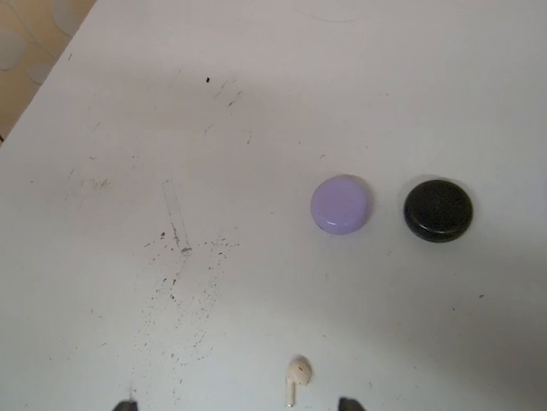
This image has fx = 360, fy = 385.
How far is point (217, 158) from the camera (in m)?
0.39
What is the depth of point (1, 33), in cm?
53.2
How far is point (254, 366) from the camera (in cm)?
29.4
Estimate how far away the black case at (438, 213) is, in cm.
27.6
